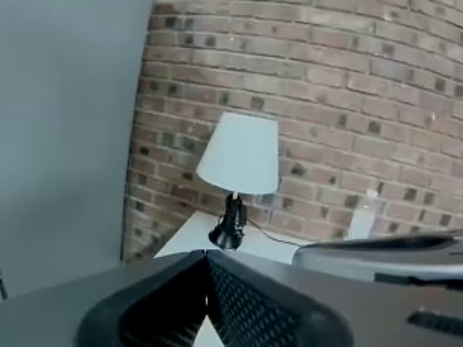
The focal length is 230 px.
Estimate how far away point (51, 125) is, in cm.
45.1
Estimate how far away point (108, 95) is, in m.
0.611
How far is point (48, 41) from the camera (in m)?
0.392
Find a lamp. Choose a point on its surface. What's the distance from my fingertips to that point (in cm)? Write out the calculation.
Where the fingertips would meet: pixel (220, 245), depth ≈ 11.0 cm
Lamp: pixel (239, 159), depth ≈ 51.6 cm
Ahead = object depth - fingertip depth = 51.6 - 11.0 = 40.6 cm
Right of the fingertips ≈ 7.2 cm
Down from the fingertips ≈ -0.9 cm
Total distance = sqrt(ahead^2 + right^2 + down^2) = sqrt(40.6^2 + 7.2^2 + (-0.9)^2) = 41.2 cm
